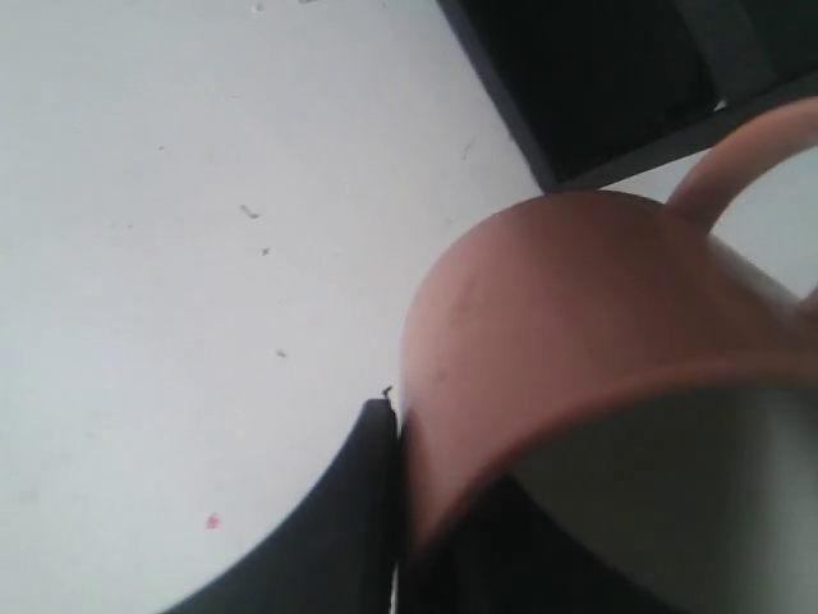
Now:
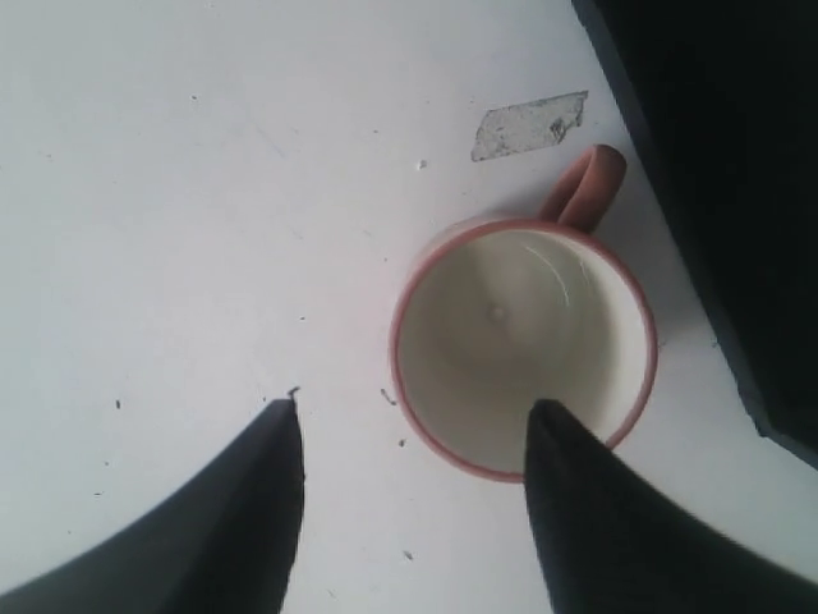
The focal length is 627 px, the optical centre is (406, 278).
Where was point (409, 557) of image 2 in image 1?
[282, 355]
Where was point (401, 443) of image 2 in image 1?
[265, 251]
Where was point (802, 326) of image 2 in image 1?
[566, 114]
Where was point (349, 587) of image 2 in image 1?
[230, 390]
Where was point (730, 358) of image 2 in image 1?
[521, 149]
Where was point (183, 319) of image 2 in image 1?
[43, 158]
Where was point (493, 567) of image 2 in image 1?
[359, 350]
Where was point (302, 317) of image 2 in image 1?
[160, 147]
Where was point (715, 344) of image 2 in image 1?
[509, 142]
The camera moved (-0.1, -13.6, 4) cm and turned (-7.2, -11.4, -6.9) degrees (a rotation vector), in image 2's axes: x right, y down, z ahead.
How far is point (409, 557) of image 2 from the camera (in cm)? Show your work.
Match in image 1: (282, 355)
Lens distortion: small
Corrected for the turn = (282, 355) rotated by (7.2, 11.4, 6.9) degrees = (405, 267)
Parallax in y = 267 - 557 = -290 px
Pixels from centre = 267 - 278 = -11 px
Depth = (focal length · move down - pixels from centre · move ahead) / parallax = (627 · (-13.6) - (-11) · 4) / (-290) = (-8527.2 - (-44)) / (-290) = -8483.2 / (-290) = 29.3 cm
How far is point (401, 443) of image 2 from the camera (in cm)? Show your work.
Match in image 1: (265, 251)
Lens distortion: small
Corrected for the turn = (265, 251) rotated by (7.2, 11.4, 6.9) degrees = (400, 164)
Parallax in y = 164 - 443 = -279 px
Pixels from centre = 164 - 278 = -114 px
Depth = (focal length · move down - pixels from centre · move ahead) / parallax = (627 · (-13.6) - (-114) · 4) / (-279) = (-8527.2 - (-456)) / (-279) = -8071.2 / (-279) = 28.9 cm
